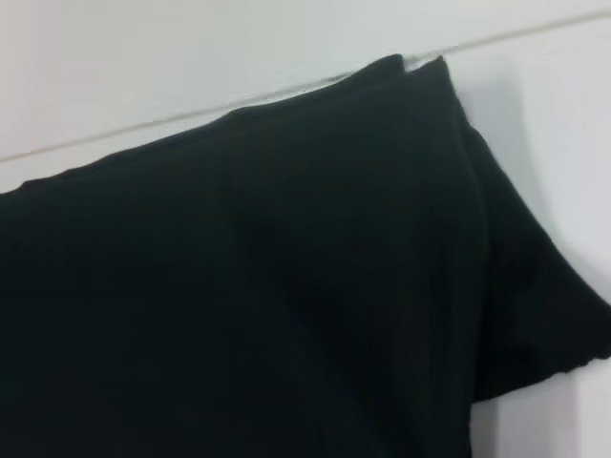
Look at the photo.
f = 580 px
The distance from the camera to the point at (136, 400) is 10.8 inches.
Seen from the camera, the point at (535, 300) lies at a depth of 9.1 inches.
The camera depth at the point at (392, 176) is 11.2 inches.
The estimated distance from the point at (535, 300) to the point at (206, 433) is 5.9 inches.
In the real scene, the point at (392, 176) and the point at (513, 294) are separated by 3.3 inches, point to point.
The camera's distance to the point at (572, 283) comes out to 8.9 inches.
